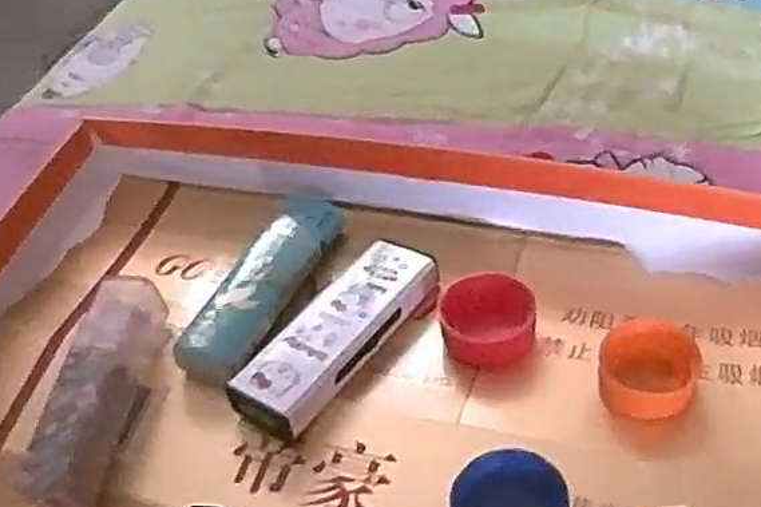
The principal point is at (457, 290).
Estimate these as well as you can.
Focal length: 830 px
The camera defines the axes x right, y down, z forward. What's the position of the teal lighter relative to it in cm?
(-6.5, 0.2, 25.8)
